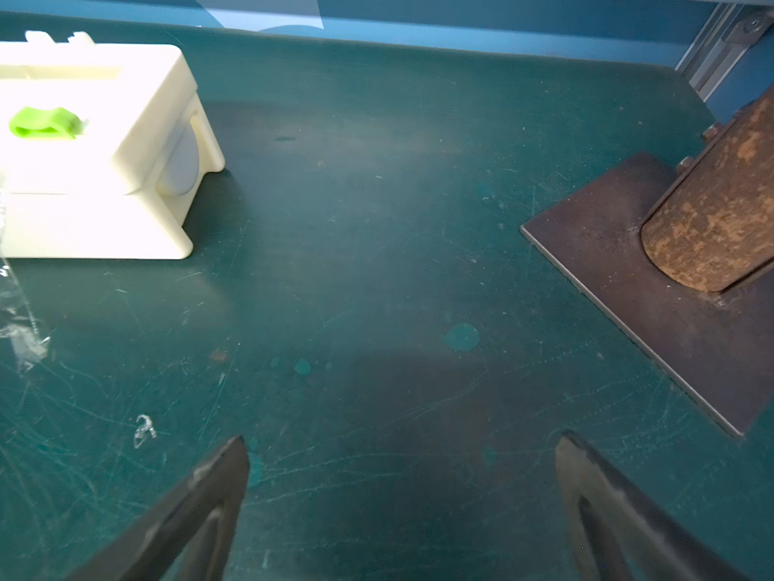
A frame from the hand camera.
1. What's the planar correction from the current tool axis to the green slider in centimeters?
left: 16.0 / up: 8.1
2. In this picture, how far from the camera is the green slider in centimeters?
14.3
